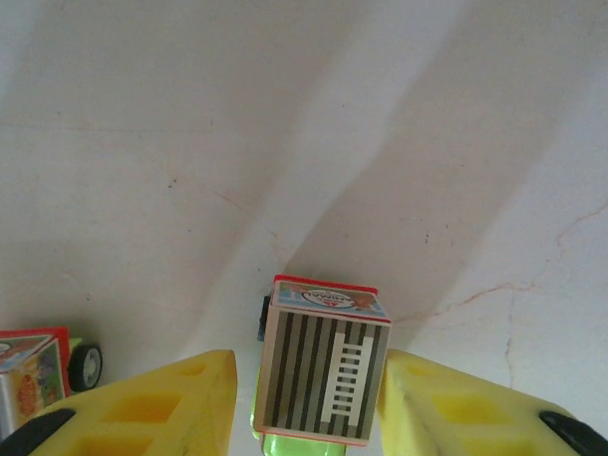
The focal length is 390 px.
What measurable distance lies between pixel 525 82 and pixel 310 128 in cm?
6.3

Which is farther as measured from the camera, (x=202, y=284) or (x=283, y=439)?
(x=202, y=284)

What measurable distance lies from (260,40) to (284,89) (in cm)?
1.5

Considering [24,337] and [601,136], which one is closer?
[24,337]

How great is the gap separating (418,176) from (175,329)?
3.32 inches

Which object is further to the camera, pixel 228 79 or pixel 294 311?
pixel 228 79

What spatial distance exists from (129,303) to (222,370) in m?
0.05

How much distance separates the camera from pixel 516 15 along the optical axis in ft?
0.36

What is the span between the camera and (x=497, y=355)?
12.1cm

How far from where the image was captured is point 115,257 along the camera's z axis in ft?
0.37

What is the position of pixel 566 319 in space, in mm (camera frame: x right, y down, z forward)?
(81, 28, 120)

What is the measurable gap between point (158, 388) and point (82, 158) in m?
0.07

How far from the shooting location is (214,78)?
0.356 feet

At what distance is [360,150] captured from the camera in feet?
0.37

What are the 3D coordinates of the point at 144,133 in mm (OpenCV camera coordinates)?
(-45, -26, 110)

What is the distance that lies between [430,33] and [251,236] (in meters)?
0.08

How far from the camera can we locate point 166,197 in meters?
0.11

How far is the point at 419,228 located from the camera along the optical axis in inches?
4.54

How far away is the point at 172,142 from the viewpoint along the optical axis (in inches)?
4.34

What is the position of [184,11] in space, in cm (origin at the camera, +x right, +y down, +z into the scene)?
(-3.3, -5.9, 10.6)

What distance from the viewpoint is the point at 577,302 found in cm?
12.0
